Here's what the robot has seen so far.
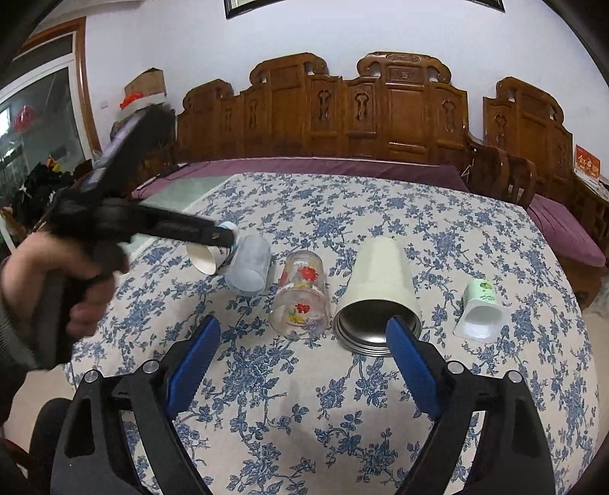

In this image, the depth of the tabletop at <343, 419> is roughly 188 millimeters.
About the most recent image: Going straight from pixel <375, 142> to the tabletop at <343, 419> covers 1266 millimeters.
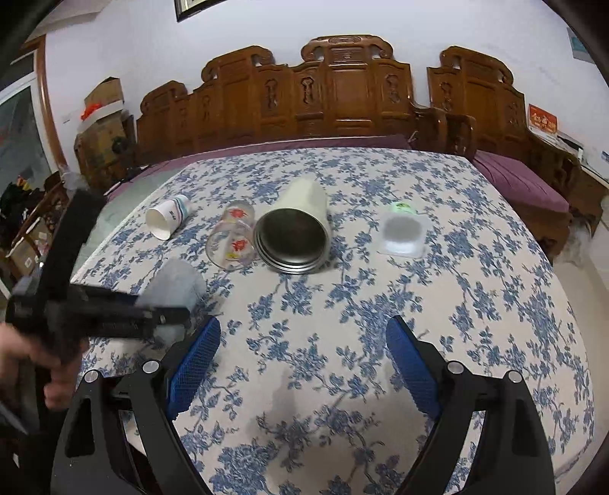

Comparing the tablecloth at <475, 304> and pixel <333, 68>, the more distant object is pixel <333, 68>.
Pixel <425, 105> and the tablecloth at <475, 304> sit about 1335 millimeters from each other.
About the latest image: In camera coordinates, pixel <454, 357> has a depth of 180 millimeters.
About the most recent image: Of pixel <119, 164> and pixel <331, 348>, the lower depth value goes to pixel <331, 348>.
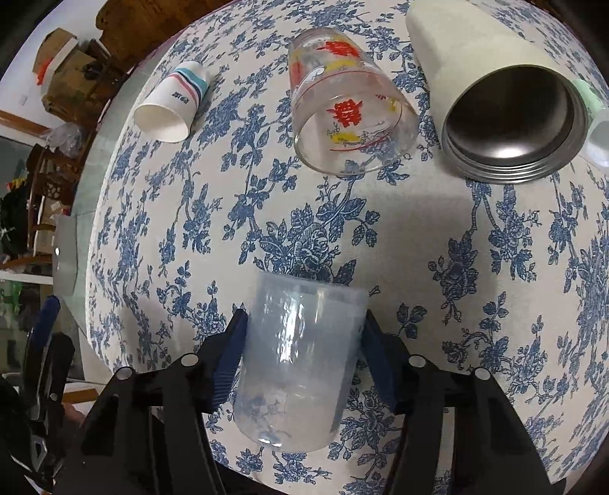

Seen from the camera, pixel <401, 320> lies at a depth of 119 millimeters.
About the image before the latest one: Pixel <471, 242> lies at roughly 294 millimeters from the camera.
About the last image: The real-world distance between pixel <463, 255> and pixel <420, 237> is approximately 28 millimeters.
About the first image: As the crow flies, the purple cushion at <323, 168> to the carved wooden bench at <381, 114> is 464 millimeters.
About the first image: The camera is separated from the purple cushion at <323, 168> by 1072 millimeters.
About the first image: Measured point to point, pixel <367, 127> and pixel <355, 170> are 338 millimeters apart.
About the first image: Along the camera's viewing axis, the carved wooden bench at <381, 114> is 1045 millimeters out.
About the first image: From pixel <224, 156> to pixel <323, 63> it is 947 millimeters.
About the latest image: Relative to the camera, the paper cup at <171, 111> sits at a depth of 165 millimeters.
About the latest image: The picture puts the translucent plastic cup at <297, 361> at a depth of 84 millimeters.
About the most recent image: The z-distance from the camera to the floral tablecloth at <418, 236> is 121 millimeters.
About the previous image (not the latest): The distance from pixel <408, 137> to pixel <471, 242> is 1009 millimeters.
